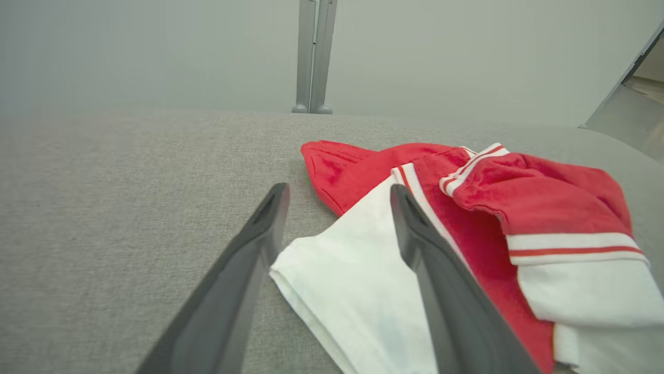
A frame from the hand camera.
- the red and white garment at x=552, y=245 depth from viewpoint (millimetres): 137
